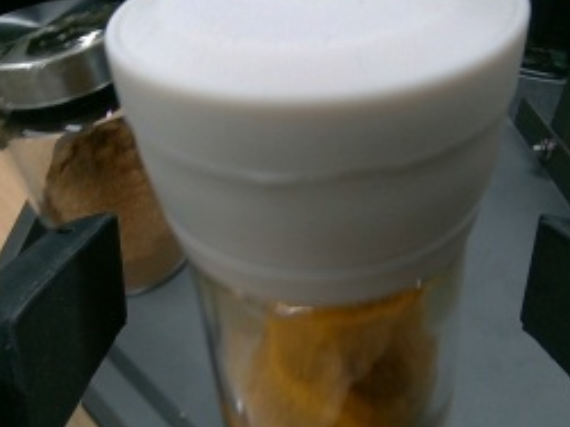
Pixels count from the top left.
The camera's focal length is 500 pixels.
The distance between the lens and point column 514, row 250 is 28.8 centimetres.
In the comparison between point column 555, row 201 and point column 493, row 364, the closer to the camera is point column 493, row 364.
Looking through the camera, point column 555, row 42 is about 170.6 centimetres away.
From the viewpoint of this photo, point column 126, row 350 is 24.1 centimetres away.
